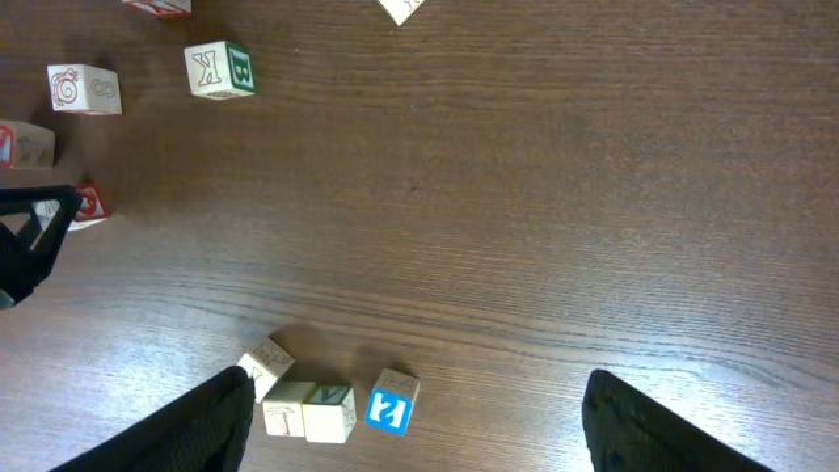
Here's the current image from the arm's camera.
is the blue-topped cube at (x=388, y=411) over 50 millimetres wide No.
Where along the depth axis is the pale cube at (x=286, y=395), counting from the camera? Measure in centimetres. 32.0 centimetres.
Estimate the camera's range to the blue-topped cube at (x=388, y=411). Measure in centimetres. 29.5 centimetres.
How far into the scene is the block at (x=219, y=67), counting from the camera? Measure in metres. 0.276 metres.
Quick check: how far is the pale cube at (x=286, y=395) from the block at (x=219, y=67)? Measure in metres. 0.237 metres.
